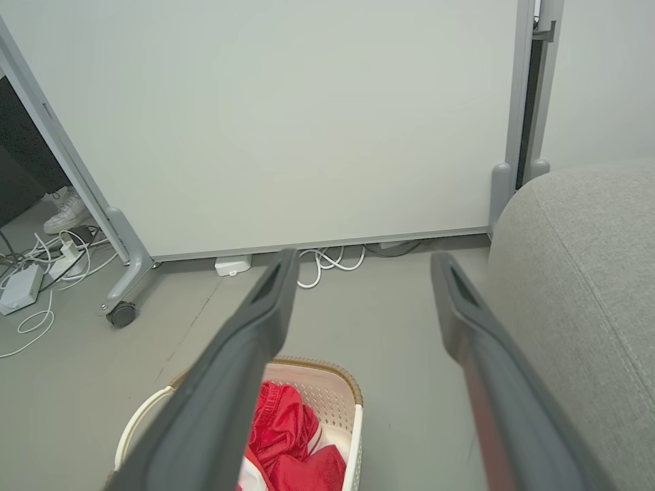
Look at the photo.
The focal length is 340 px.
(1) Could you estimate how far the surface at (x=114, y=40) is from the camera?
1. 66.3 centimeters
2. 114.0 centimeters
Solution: 1.
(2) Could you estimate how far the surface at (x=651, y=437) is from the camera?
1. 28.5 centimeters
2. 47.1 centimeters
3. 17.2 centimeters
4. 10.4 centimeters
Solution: 3.
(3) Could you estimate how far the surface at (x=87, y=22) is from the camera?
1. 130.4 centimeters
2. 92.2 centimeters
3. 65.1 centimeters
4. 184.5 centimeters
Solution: 3.
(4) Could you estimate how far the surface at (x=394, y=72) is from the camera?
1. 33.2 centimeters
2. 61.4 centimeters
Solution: 2.
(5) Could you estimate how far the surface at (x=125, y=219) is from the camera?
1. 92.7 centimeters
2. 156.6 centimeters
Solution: 1.
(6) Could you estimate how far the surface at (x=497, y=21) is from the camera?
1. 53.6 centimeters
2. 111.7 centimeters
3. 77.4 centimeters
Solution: 1.
